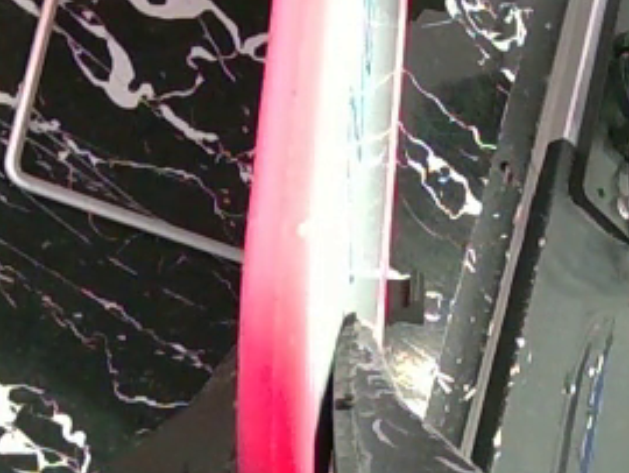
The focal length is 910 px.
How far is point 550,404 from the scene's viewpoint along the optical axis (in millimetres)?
436

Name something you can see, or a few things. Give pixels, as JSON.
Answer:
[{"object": "bent wire stand", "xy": [47, 24]}]

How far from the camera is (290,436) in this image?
83 mm

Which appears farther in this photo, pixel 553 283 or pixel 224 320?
pixel 553 283

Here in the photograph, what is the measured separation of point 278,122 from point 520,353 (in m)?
0.371

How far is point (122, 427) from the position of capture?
301mm

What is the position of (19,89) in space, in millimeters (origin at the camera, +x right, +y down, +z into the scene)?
(-99, -49, 303)

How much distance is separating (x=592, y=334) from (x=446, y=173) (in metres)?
0.120

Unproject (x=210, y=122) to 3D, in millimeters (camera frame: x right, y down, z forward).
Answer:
(-40, -44, 349)

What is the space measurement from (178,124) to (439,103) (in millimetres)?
148

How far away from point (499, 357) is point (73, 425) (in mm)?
217

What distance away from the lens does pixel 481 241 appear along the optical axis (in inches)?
17.46

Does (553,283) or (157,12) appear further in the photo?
(553,283)

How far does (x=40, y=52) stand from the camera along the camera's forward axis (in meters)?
0.309

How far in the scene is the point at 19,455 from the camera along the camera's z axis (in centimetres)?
27.8

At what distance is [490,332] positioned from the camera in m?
0.437

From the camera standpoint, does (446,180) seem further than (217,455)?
Yes

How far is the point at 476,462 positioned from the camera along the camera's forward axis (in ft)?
0.297
